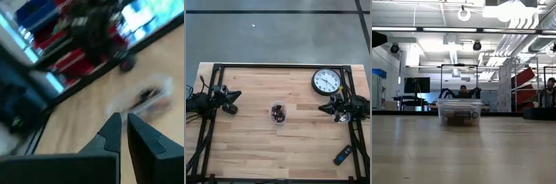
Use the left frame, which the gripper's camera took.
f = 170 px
### Is 63 cm more than the distance from the fingertips to the blurred container @ (146, 99)? Return a boolean.
true

